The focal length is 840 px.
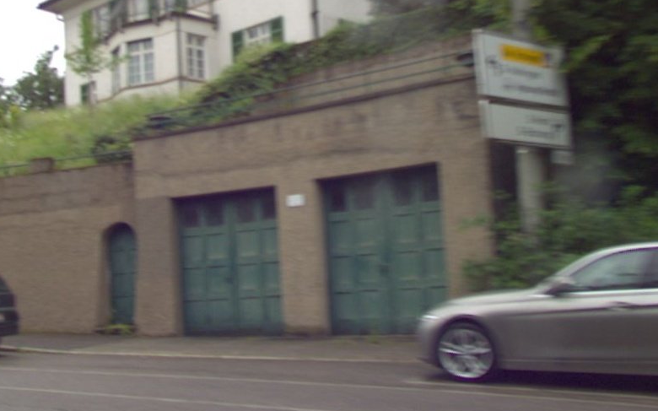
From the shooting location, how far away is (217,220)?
53.7 ft

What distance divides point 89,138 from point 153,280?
6.88 meters

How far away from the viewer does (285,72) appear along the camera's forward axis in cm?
2467

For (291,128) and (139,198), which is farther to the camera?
(139,198)

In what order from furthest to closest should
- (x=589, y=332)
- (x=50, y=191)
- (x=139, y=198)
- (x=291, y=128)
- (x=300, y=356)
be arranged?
(x=50, y=191), (x=139, y=198), (x=291, y=128), (x=300, y=356), (x=589, y=332)

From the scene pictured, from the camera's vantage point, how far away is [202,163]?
53.5 ft

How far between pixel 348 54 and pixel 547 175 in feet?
36.3

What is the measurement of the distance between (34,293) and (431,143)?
29.7 ft

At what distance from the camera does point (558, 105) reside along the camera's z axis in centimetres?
1359

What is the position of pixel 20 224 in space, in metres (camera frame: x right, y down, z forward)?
(-6.84, 0.42, 17.95)

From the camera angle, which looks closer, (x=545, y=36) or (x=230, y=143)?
(x=545, y=36)

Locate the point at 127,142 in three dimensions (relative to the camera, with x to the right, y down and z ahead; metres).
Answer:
(-4.64, -1.41, 18.94)

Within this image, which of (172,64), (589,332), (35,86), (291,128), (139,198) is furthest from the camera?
(35,86)

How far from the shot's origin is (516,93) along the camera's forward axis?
42.3ft

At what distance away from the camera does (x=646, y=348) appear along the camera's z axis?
8.27 m

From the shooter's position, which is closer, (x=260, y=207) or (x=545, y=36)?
(x=545, y=36)

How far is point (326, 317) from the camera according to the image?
15107 mm

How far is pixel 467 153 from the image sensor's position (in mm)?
13979

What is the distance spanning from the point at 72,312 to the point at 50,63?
2786cm

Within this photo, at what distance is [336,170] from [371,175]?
630 mm

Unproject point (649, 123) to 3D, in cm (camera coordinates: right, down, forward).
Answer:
(505, -127, 1428)

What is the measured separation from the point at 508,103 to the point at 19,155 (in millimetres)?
14454

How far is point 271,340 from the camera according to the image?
14244 millimetres
